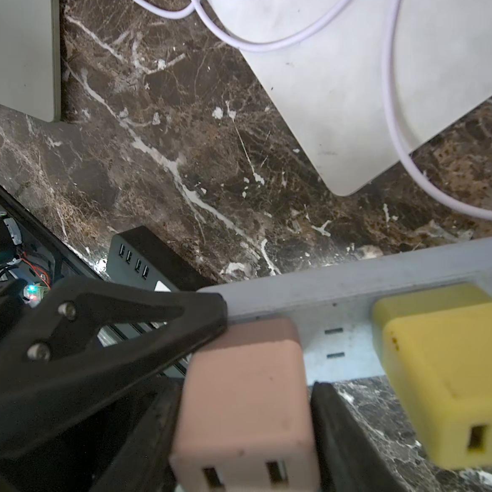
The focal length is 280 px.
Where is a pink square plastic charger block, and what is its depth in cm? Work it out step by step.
Pixel: (245, 447)
Opposite edges: (178, 421), (308, 402)
Apparent size = √((308 − 178)² + (421 − 402)²) = 131 px
True size ≈ 3.5 cm
Depth = focal length × true size ÷ apparent size = 280 × 3.5 ÷ 131 = 7.5 cm
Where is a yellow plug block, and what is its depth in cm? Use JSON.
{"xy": [480, 380], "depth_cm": 7.3}
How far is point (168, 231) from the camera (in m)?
0.27
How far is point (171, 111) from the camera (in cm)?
23.3
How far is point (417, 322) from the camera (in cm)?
9.5
